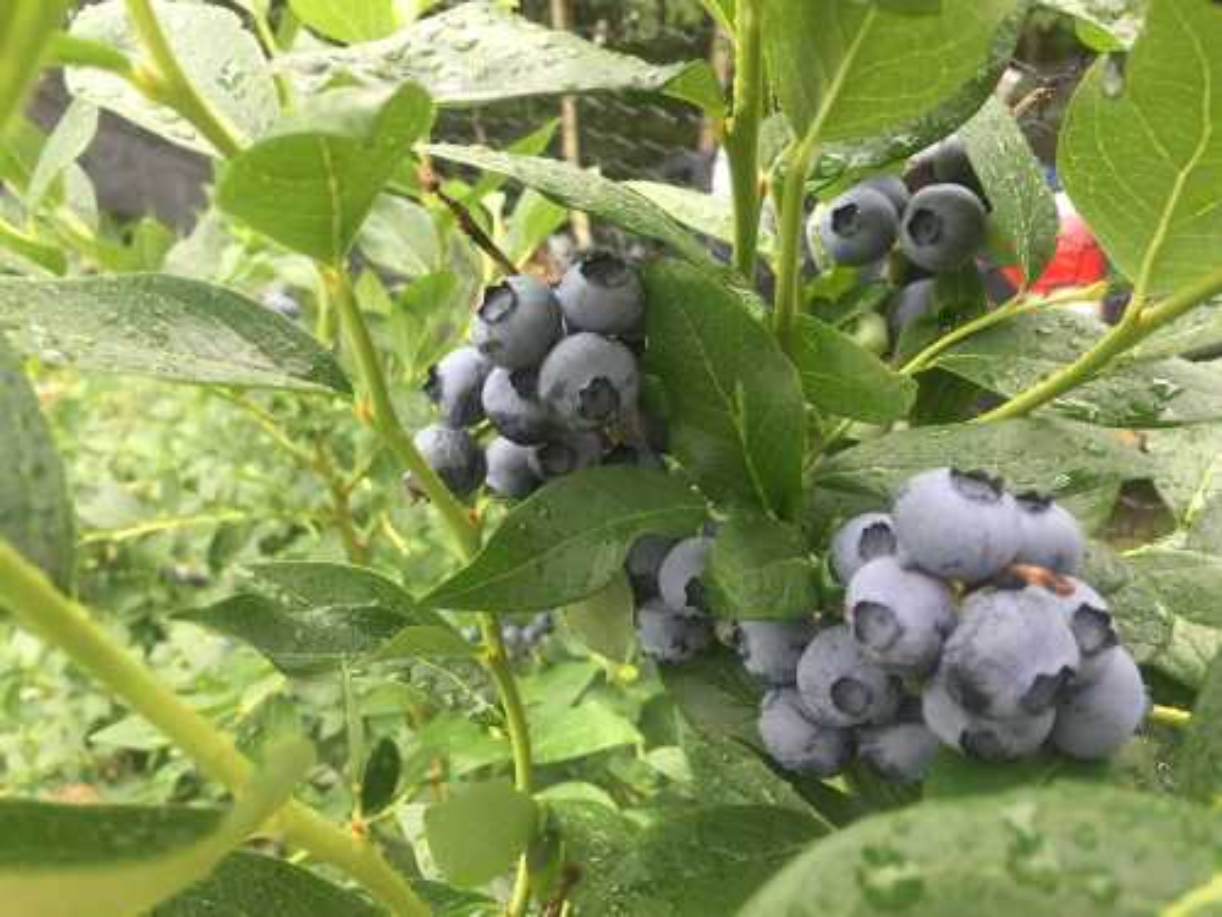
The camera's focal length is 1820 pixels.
* **the green leaf at (976, 448) or the cluster of blueberry at (929, 637) farther away:** the green leaf
* **the green stem at (793, 238) or the blueberry at (1010, 654) farther away:** the green stem
* **length estimate for the cluster of blueberry at (929, 637):** 0.060 m
* **width of the blueberry at (1010, 654):** 0.016 m
